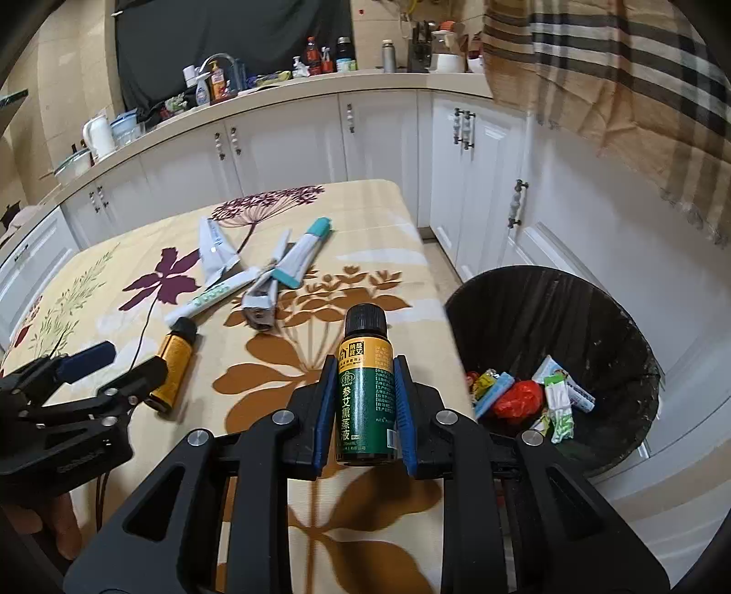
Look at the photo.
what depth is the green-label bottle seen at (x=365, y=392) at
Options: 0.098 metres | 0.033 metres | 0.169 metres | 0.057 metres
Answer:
0.098 metres
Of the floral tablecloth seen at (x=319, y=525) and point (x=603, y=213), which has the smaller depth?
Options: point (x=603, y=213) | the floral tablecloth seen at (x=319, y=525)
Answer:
the floral tablecloth seen at (x=319, y=525)
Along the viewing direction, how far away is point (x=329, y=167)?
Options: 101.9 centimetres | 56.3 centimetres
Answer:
101.9 centimetres
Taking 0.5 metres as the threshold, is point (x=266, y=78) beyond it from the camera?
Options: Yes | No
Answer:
Yes
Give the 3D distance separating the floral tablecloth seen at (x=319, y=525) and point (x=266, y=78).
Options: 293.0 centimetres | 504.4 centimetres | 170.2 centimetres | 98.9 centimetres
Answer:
170.2 centimetres
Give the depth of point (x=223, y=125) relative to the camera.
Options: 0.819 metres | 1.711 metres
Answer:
0.819 metres
